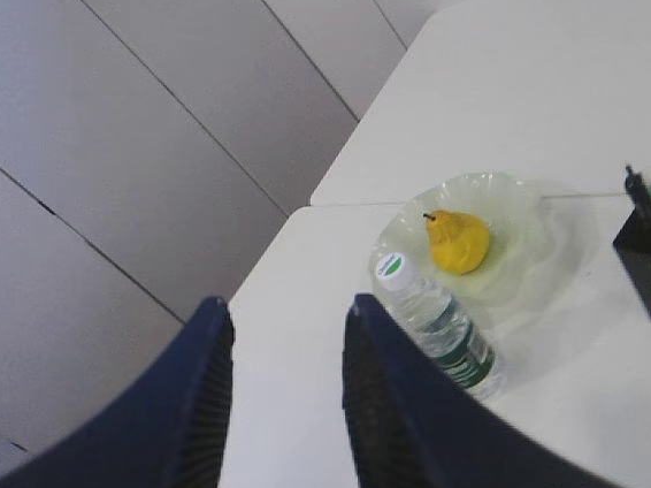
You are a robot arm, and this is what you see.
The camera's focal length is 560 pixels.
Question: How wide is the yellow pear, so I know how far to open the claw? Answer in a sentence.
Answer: From the image, the width of the yellow pear is estimated at 7.0 cm.

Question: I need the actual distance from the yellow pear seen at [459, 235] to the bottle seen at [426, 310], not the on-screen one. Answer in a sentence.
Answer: The distance from the yellow pear seen at [459, 235] to the bottle seen at [426, 310] is 18.1 cm.

